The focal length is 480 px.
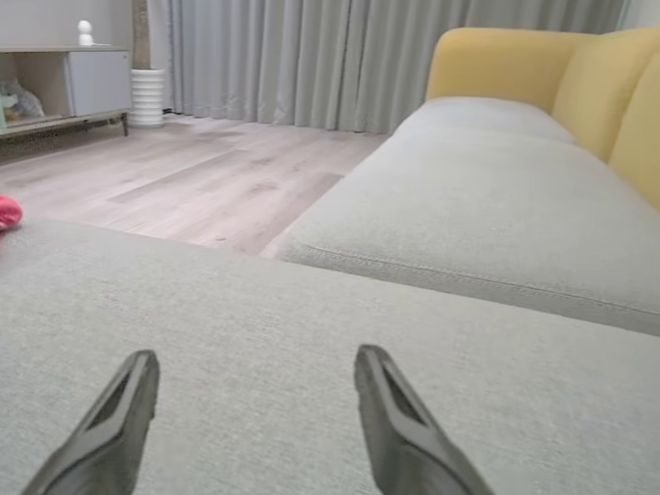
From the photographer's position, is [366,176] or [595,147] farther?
[595,147]

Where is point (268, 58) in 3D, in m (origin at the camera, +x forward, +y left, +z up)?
(3.821, 0.474, 1.390)

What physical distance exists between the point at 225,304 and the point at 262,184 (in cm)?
189.3

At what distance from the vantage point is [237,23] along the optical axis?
3.791 metres

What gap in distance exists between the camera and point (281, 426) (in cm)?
23.8

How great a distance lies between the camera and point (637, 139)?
1.311 m

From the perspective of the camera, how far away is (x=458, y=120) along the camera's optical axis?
1696 millimetres

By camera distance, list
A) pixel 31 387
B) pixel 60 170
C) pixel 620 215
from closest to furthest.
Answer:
pixel 31 387
pixel 620 215
pixel 60 170

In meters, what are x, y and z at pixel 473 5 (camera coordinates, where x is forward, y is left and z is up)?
(3.456, -0.869, 1.494)

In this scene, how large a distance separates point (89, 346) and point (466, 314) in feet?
0.925

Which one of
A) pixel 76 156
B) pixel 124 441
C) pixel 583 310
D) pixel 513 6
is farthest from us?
pixel 513 6

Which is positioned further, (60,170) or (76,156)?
(76,156)

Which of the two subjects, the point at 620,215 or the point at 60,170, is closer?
the point at 620,215

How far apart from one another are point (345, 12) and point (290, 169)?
162.5 centimetres

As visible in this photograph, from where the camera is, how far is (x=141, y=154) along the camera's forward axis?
2.610 metres

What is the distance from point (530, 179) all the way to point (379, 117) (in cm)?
295.3

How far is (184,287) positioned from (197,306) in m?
0.037

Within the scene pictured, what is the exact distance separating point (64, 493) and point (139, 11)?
370.7 cm

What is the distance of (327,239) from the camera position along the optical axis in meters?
0.650

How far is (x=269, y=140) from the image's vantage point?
325.3 cm

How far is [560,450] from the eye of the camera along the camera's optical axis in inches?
9.82

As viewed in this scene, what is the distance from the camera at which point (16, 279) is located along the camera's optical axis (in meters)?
0.363

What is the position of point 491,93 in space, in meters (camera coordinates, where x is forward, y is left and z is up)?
(2.728, -0.790, 0.753)
